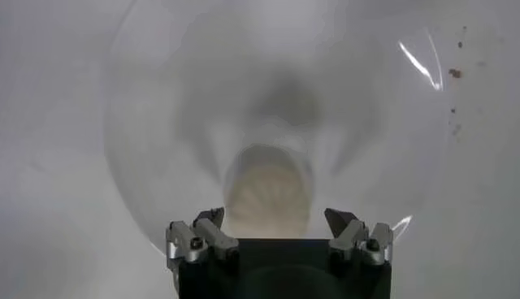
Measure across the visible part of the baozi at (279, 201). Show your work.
Actual size ≈ 8.3 cm
Opposite edges: (227, 201), (309, 201)
Apparent size = 309 - 227 = 82 px
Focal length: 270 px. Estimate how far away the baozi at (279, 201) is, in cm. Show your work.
Depth = focal length * actual size / apparent size = 270 * 8.3 / 82 = 27.3 cm
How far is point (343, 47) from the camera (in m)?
0.252
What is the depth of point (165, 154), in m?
0.239
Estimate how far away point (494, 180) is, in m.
0.294
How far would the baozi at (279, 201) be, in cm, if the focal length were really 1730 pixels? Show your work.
Depth = focal length * actual size / apparent size = 1730 * 8.3 / 82 = 175.1 cm
